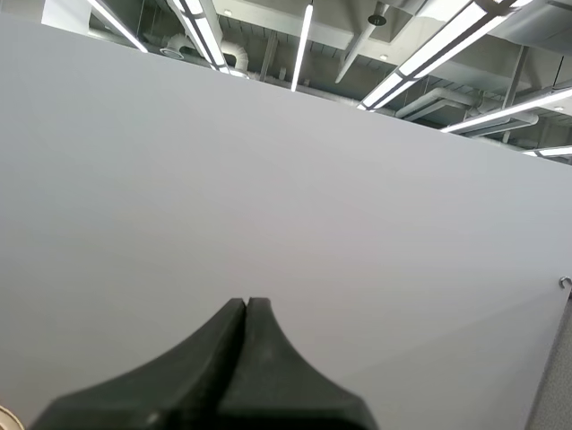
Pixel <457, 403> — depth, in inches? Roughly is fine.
Around 19 inches
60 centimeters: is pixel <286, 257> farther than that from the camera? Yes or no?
No
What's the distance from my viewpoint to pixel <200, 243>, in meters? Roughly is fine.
Around 0.46 meters
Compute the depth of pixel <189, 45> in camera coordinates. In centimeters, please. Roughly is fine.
Around 414 centimeters
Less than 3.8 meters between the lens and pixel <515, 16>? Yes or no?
Yes
